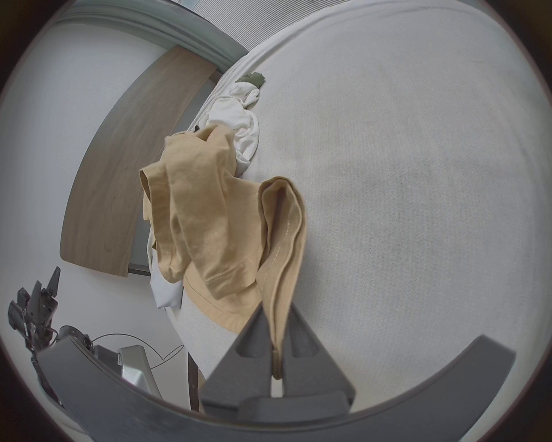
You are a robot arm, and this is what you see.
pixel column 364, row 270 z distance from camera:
8.1 cm
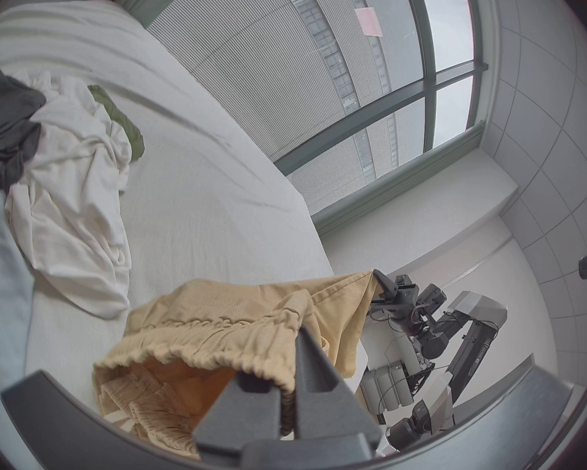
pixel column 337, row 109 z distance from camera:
122.8 cm
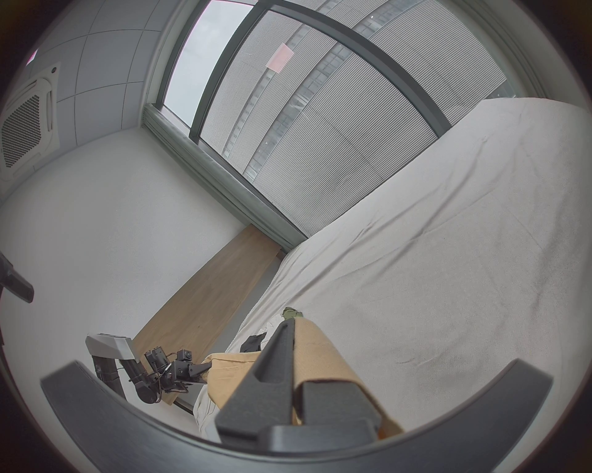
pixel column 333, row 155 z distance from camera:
109.4 cm
